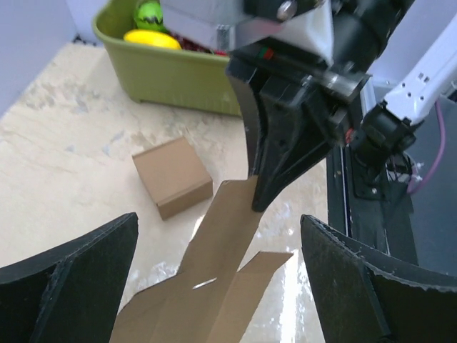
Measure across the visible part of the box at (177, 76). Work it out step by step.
Real size ≈ 32.6 cm
Edge pixels: (93, 22), (238, 115)
Apparent size = √((238 − 93)² + (115 − 22)²) = 172 px
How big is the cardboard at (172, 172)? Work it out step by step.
Real size ≈ 12.0 cm
Edge pixels: (160, 146), (189, 206)
Apparent size = √((189 − 160)² + (206 − 146)²) = 67 px
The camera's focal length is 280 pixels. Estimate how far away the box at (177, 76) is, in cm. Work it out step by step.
Depth = focal length × real size ÷ apparent size = 280 × 32.6 ÷ 172 = 53.1 cm
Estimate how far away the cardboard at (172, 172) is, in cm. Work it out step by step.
Depth = focal length × real size ÷ apparent size = 280 × 12.0 ÷ 67 = 50.1 cm
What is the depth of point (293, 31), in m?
0.124
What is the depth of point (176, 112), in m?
0.631
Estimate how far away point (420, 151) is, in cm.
61.6
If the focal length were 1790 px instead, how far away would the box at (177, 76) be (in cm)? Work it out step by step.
Depth = focal length × real size ÷ apparent size = 1790 × 32.6 ÷ 172 = 339.3 cm
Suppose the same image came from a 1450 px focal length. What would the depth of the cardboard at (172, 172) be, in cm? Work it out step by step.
Depth = focal length × real size ÷ apparent size = 1450 × 12.0 ÷ 67 = 259.7 cm
